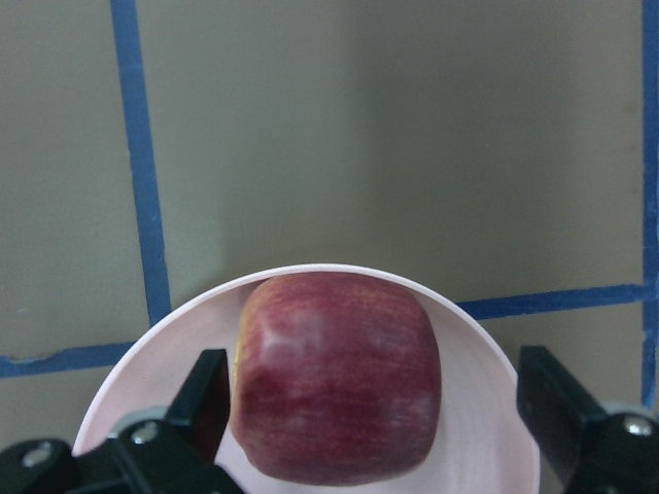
Question: if the gripper shifts left, is it moving away from the plate at (484, 453)? Return a boolean.
Answer: true

Question: The apple at (337, 375) is fixed in place. Closer to the camera or farther from it: which way does the plate at (484, 453) have to go to reach it?
Answer: closer

Question: To widen the gap from the plate at (484, 453), which vertical direction should the gripper move in the picture?
Answer: up

Question: In terms of the image's left and right, which way does the apple at (337, 375) go to reach the plate at (484, 453)?
Answer: right

Question: Ignoring left and right, is the apple at (337, 375) up or down from the plate at (484, 453) in the picture?
Answer: up

